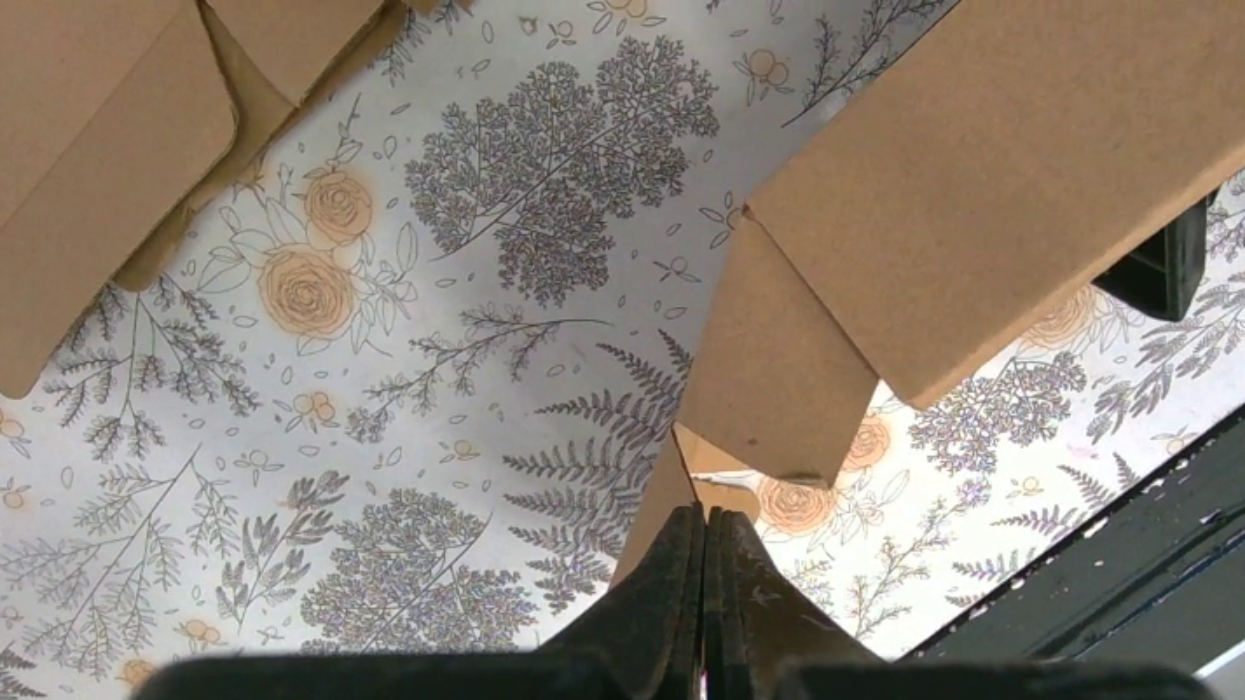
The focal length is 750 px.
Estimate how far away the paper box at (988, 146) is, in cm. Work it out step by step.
True size: about 5.4 cm
Opposite edges: (913, 46), (1090, 280)
Apparent size = sqrt((1090 - 913)^2 + (280 - 46)^2) = 293 px
Depth = focal length * true size / apparent size = 750 * 5.4 / 293 = 13.8 cm
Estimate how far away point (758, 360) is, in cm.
15.5
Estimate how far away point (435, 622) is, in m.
0.383
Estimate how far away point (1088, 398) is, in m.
0.357
